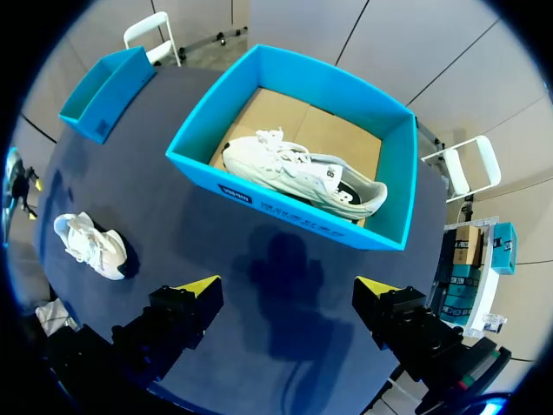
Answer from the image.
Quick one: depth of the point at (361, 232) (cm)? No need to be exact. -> Approx. 22 centimetres
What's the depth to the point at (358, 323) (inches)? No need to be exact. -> Approx. 13 inches
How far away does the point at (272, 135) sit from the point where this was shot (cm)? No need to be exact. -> Approx. 28 centimetres
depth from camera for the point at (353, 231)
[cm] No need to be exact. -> Approx. 23 centimetres
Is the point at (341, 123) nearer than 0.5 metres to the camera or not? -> Yes
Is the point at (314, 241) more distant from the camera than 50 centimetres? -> No
